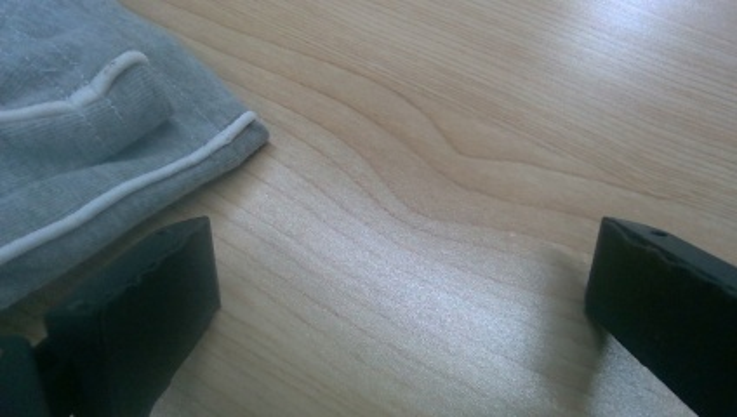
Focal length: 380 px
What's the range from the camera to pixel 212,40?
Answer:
The camera is 0.138 metres from pixel 212,40.
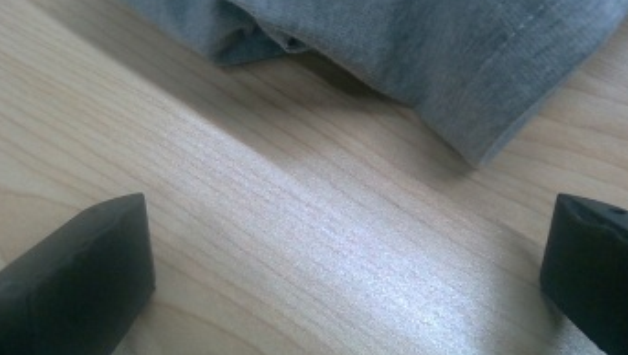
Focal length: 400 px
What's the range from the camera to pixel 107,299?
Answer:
The camera is 0.069 metres from pixel 107,299.
